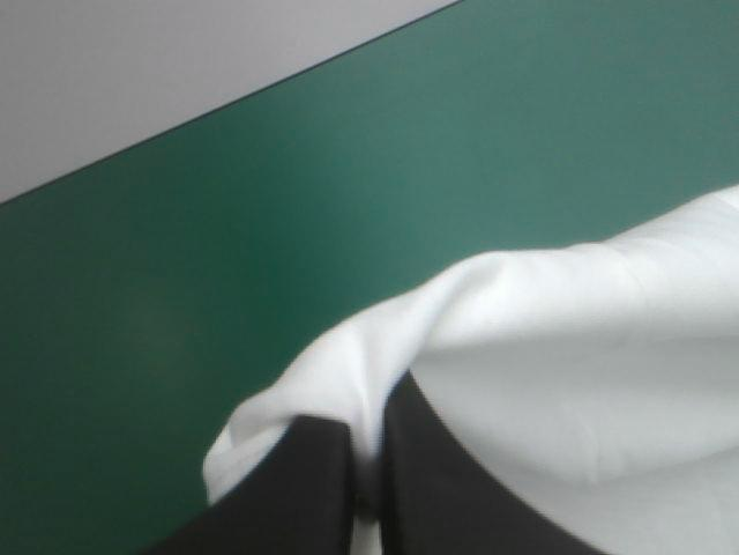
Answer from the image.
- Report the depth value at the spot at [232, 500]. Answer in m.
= 0.069
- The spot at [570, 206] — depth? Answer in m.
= 0.292
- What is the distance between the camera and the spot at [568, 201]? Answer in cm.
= 29.3
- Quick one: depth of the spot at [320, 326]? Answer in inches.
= 11.6
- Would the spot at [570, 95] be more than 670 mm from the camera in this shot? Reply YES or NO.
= NO
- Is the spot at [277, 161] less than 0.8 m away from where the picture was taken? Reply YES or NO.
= YES
